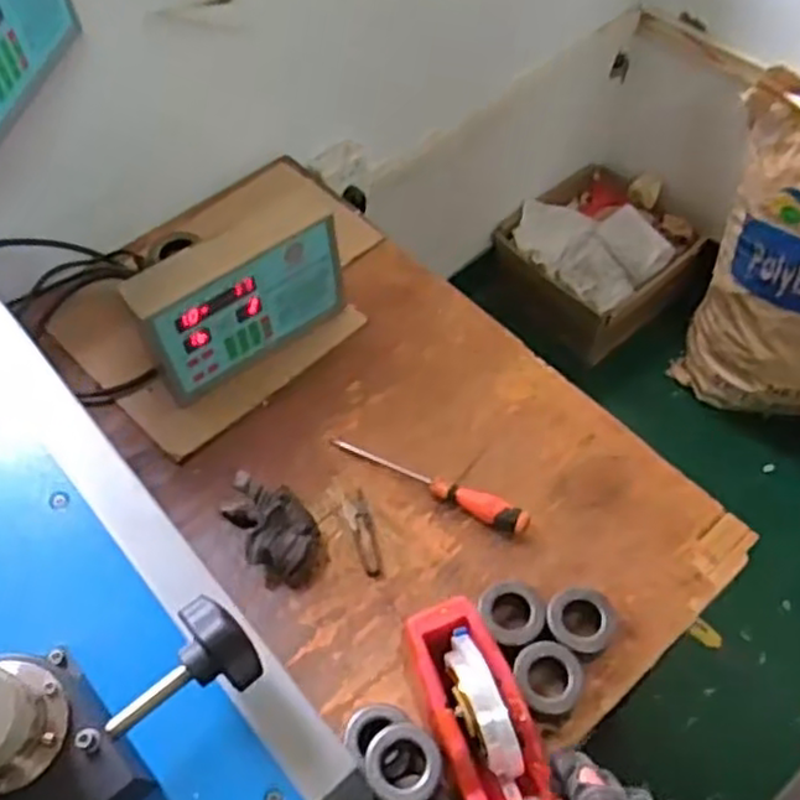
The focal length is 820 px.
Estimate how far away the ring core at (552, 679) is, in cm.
72.7
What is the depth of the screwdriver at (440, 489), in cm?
84.4
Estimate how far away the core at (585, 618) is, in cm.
75.4
